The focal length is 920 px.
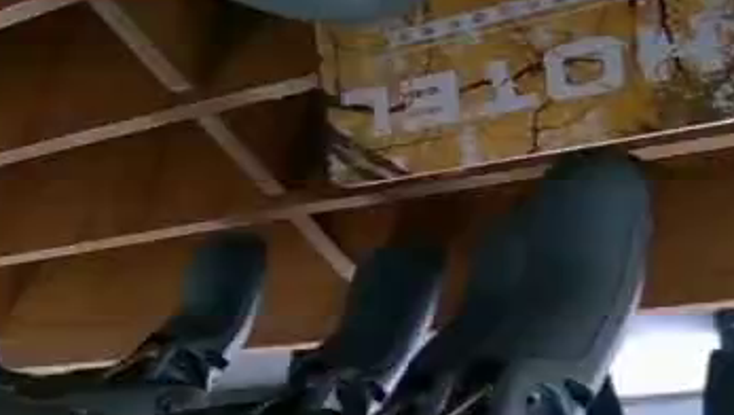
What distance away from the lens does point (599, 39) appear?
12.1 cm

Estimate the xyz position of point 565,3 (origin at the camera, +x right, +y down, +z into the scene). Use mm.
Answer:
(27, -27, 122)

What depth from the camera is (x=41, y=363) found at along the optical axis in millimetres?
219

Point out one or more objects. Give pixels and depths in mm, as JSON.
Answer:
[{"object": "card", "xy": [544, 3], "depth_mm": 124}]

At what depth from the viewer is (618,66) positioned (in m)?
0.121

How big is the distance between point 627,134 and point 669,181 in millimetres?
58

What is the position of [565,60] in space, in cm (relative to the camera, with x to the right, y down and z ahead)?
(2.7, -2.0, 12.3)

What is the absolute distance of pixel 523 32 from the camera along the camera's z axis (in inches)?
4.93

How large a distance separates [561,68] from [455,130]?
1.7cm

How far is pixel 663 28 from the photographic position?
0.118 m

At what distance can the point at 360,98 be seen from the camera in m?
0.136

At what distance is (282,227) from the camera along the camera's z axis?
0.202 meters

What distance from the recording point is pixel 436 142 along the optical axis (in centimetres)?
13.2
